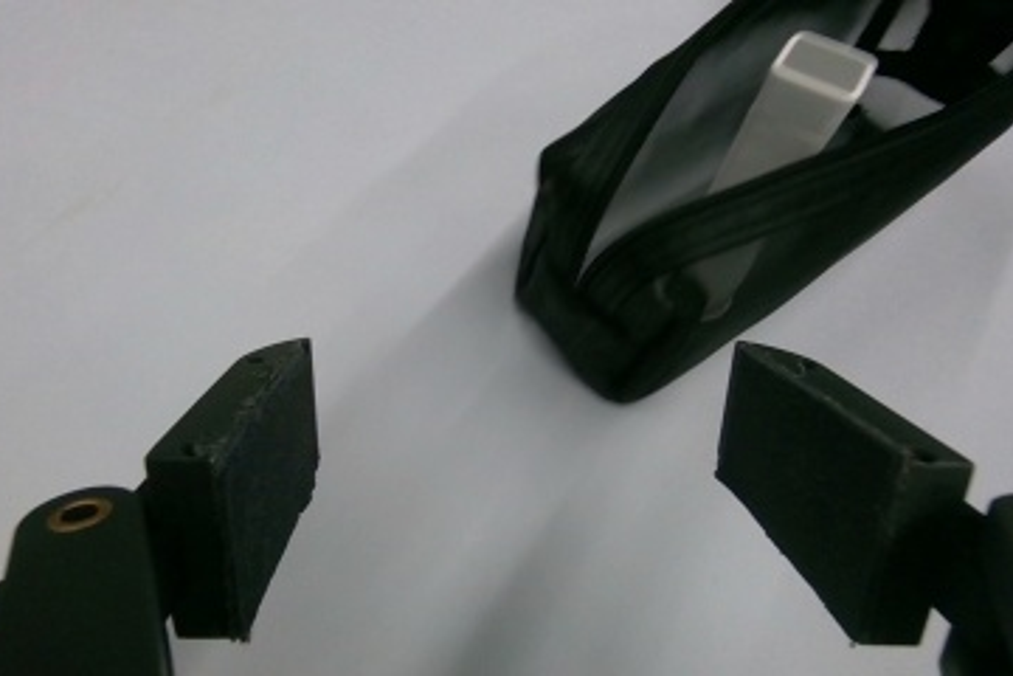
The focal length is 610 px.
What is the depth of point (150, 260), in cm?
21.6
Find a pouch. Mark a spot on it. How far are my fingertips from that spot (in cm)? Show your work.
Where the fingertips would meet: at (519, 378), depth: about 11.4 cm
Pouch: at (626, 252), depth: about 15.1 cm
Forward = object depth - fingertip depth = 15.1 - 11.4 = 3.7 cm
Right of the fingertips: about 3.0 cm
Down from the fingertips: about -2.9 cm
Total distance = sqrt(forward^2 + right^2 + down^2) = sqrt(3.7^2 + 3.0^2 + (-2.9)^2) = 5.6 cm
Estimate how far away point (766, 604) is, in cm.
16.3
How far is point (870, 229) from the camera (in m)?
0.164
